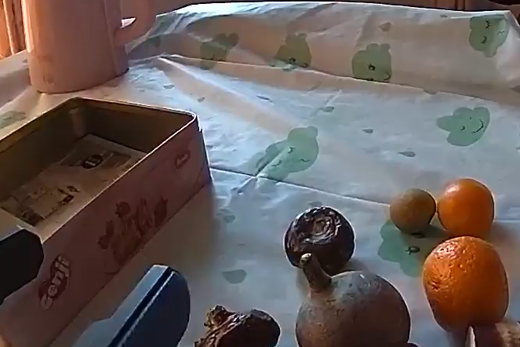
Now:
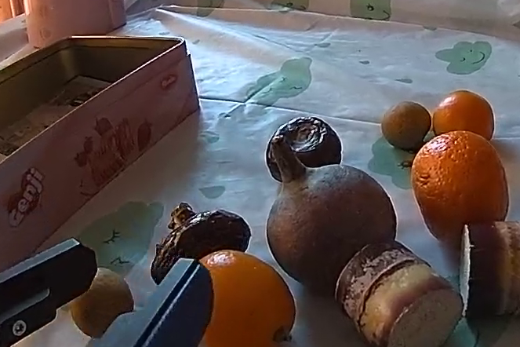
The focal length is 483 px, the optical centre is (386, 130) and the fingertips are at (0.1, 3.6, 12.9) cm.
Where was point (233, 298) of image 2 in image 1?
out of view
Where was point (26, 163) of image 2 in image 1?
[54, 252]
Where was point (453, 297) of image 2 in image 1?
out of view
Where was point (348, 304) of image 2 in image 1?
out of view
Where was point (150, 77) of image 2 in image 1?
[165, 157]
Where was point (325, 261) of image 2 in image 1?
out of view
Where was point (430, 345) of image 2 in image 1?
out of view
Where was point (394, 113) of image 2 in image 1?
[401, 202]
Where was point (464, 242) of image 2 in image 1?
[470, 343]
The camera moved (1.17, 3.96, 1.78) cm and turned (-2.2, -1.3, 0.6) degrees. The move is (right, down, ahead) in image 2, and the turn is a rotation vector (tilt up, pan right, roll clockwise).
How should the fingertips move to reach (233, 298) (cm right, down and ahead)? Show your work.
Same point in image 1: out of view, so can't triangulate
Estimated depth: about 13.8 cm
Right of the camera: about -4.7 cm
Down from the camera: about 5.2 cm
From the fingertips = (right, down, depth) - fingertips = (-4.7, 5.2, 13.8) - (0.1, 3.6, 12.9) = (-4.8, 1.6, 0.9) cm
Is that point where the fingertips would close? maybe
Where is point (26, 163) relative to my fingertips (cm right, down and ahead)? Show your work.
Same point in image 1: (54, 252)
Lens distortion: too large to triangulate
Estimated depth: about 18.0 cm
Right of the camera: about -17.0 cm
Down from the camera: about 1.6 cm
From the fingertips = (right, down, depth) - fingertips = (-17.0, 1.6, 18.0) - (0.1, 3.6, 12.9) = (-17.1, -2.0, 5.1) cm
Is that point where the fingertips would close? no
